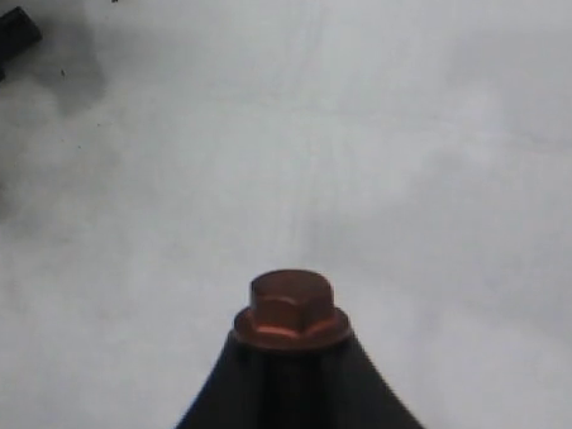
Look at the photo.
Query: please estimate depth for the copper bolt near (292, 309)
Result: 9.7 centimeters from the camera.
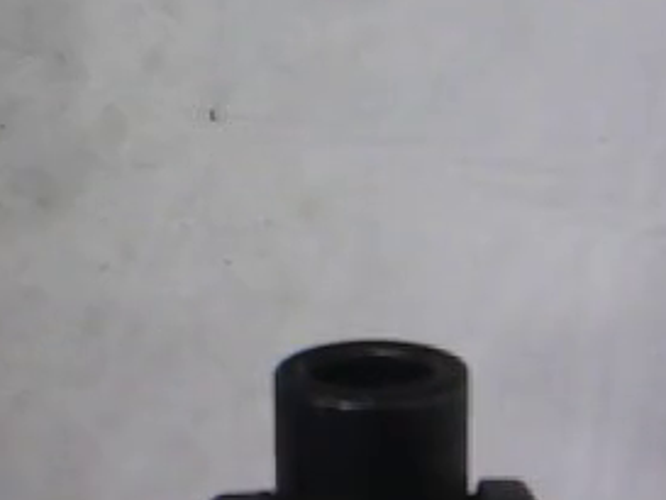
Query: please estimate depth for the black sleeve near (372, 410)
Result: 10.0 centimeters from the camera.
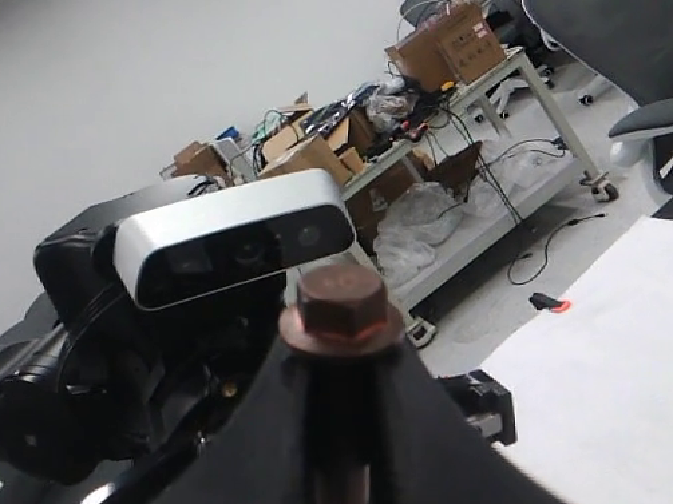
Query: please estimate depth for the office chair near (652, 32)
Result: 108.6 centimeters from the camera.
